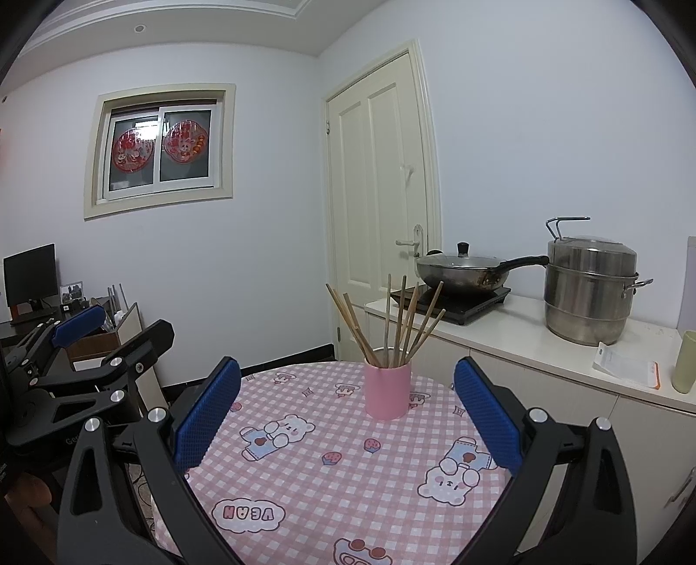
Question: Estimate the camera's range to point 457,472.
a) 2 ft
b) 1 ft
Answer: b

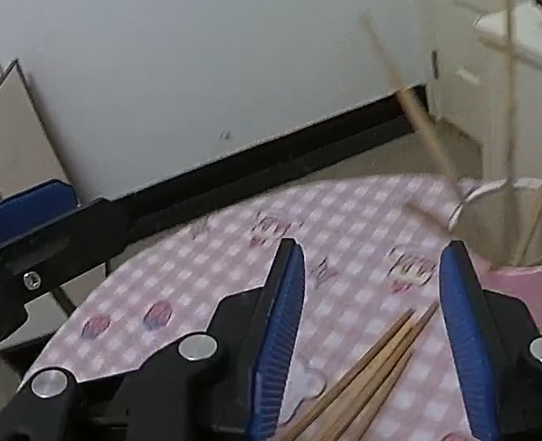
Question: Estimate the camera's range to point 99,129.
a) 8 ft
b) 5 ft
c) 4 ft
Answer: b

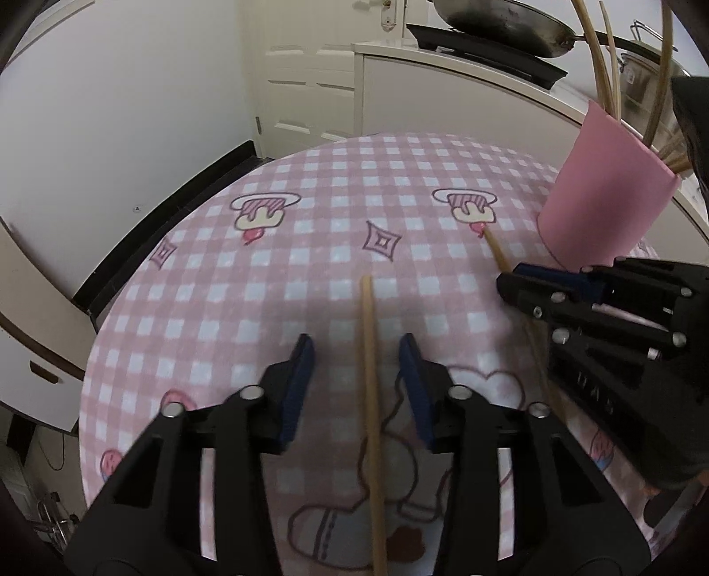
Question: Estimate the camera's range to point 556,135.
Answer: 1 ft

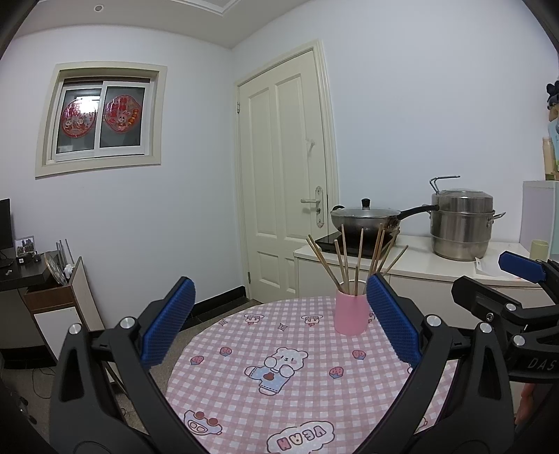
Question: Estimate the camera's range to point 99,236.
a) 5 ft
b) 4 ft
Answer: b

